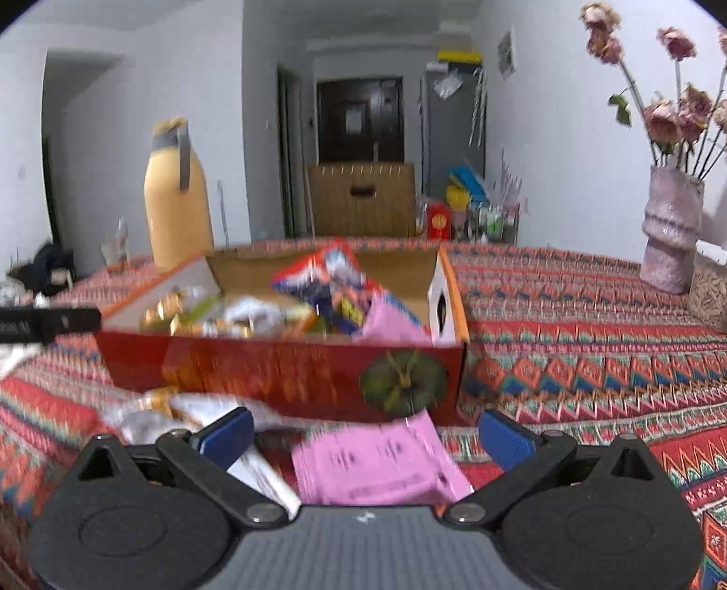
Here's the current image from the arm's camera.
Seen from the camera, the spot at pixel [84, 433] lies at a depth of 210 mm.
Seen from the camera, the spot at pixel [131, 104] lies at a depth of 2407 mm.
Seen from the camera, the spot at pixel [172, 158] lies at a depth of 569 mm.
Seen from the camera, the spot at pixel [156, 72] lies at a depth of 2283 mm.
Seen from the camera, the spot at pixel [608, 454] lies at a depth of 64 mm.
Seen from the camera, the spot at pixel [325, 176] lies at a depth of 1205 mm.
